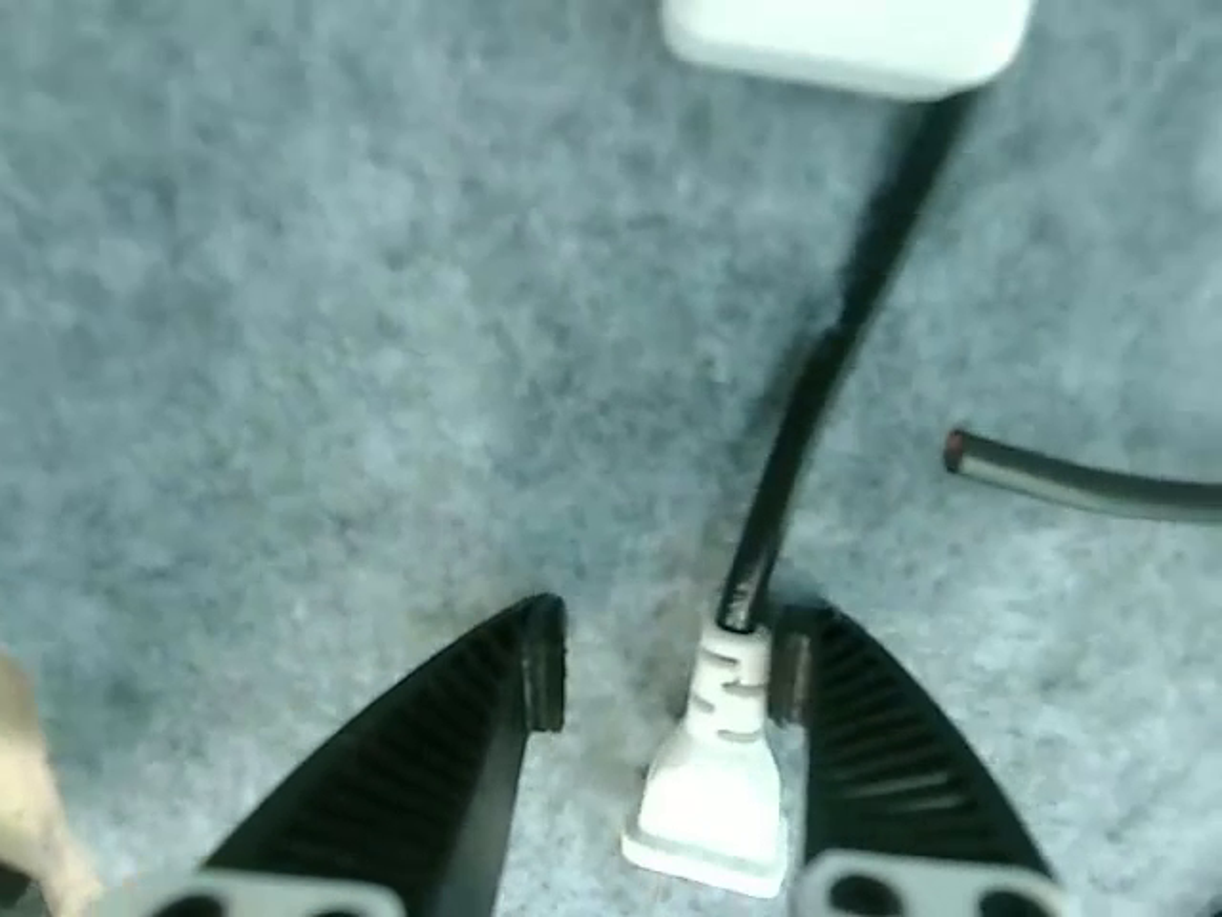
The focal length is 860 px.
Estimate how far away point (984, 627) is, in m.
0.116
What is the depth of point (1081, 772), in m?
0.127
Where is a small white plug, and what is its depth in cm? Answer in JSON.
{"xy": [707, 826], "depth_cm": 11.6}
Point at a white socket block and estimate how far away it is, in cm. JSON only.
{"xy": [898, 48], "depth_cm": 6.9}
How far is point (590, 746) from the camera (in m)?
0.126
